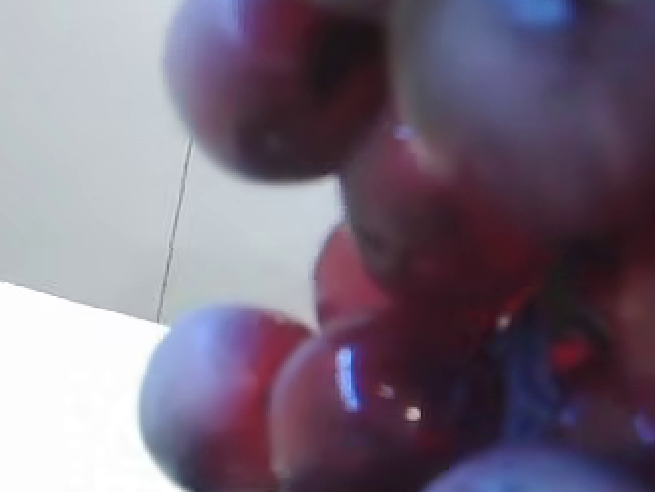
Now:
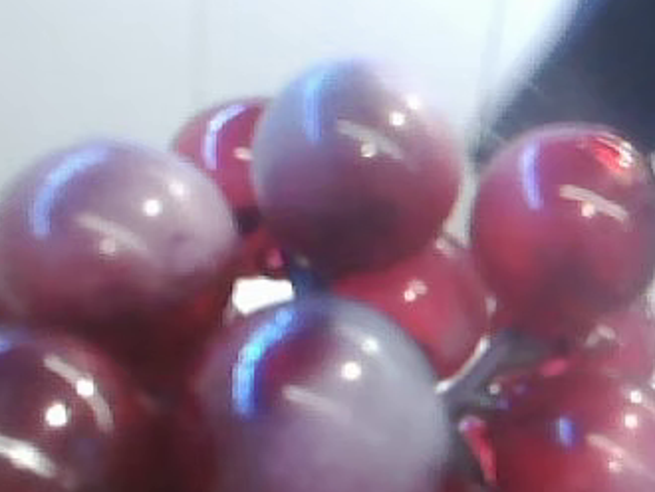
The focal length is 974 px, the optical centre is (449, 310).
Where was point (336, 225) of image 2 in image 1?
moved
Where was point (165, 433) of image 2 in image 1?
moved
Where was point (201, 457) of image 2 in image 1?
moved
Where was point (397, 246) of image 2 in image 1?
moved
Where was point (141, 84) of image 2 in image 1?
out of view
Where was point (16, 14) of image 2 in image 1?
out of view
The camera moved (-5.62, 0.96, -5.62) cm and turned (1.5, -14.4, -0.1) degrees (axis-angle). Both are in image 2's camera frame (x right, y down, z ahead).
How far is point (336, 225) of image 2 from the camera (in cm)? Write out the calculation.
Same point in image 1: it moved, so can't triangulate
Depth ≈ 8.9 cm
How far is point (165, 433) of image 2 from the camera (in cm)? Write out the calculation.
Same point in image 1: it moved, so can't triangulate
Depth ≈ 7.8 cm
